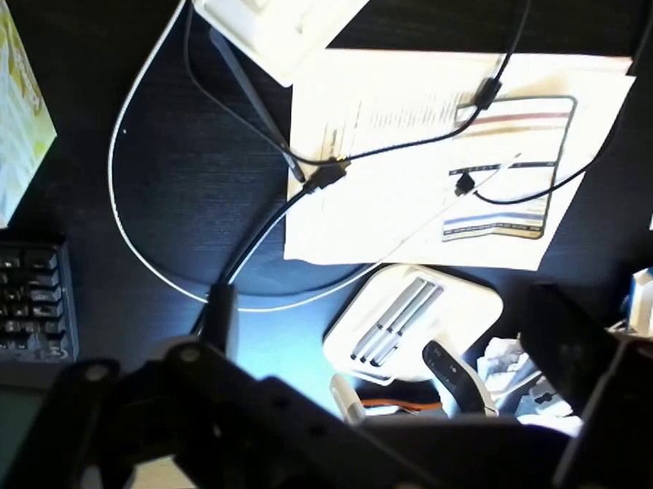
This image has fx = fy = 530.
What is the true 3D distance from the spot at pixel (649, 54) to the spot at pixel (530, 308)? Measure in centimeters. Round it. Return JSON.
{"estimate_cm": 41}
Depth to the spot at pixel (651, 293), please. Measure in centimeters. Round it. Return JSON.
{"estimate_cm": 63}
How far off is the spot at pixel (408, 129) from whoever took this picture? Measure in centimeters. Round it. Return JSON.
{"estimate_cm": 47}
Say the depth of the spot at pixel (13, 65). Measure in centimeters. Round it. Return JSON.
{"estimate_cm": 36}
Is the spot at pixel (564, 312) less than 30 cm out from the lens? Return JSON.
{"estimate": true}
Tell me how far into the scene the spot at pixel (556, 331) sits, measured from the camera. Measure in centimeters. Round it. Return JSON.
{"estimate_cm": 15}
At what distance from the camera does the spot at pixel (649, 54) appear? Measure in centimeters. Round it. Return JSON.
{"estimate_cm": 47}
